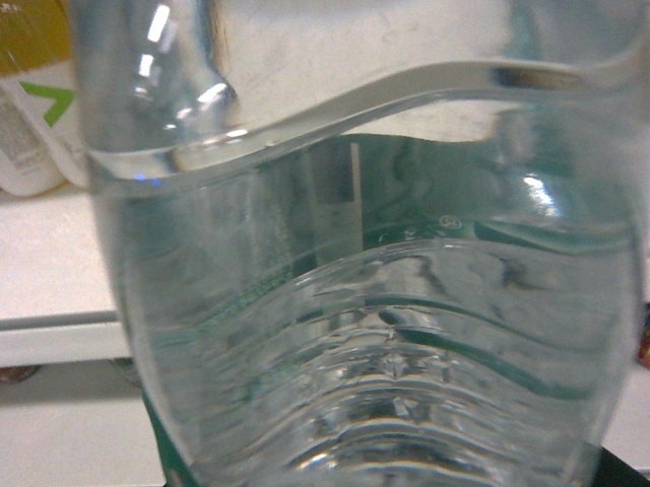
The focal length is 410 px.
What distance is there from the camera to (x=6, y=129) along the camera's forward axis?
0.323 meters

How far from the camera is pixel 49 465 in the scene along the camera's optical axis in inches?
19.42

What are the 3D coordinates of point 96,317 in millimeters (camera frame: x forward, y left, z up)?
(243, 142, -38)

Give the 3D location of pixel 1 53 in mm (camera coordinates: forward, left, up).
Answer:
(280, 229, 140)

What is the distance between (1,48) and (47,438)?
1.548 feet

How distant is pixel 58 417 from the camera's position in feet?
1.768

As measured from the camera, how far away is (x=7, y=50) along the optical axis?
27.9 centimetres

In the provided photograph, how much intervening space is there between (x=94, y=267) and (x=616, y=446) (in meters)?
0.502

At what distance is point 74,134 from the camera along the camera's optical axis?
0.315 m

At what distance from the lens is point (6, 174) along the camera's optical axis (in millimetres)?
343

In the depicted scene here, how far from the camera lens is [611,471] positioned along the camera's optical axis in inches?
3.21

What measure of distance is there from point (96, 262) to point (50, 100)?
13.0cm

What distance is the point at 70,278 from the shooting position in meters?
0.269

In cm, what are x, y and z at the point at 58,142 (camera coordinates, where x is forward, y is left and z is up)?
(31.8, 21.6, 8.9)

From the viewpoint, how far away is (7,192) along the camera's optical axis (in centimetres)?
38.3
